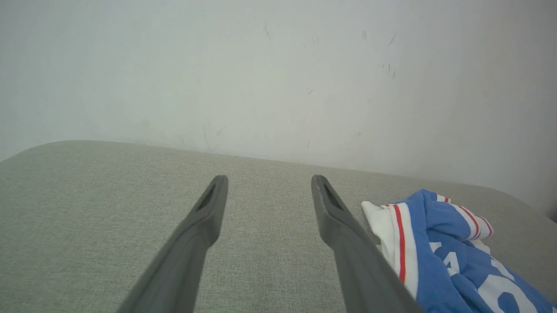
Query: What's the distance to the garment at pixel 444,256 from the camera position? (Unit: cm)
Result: 20.9
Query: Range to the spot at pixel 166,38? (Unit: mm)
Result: 427
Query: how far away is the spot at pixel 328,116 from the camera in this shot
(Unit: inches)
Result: 20.7
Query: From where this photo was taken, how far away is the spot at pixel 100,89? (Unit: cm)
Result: 46.6
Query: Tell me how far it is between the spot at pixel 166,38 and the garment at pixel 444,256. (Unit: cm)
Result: 55.6
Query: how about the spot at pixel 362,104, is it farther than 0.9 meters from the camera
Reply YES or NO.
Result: NO
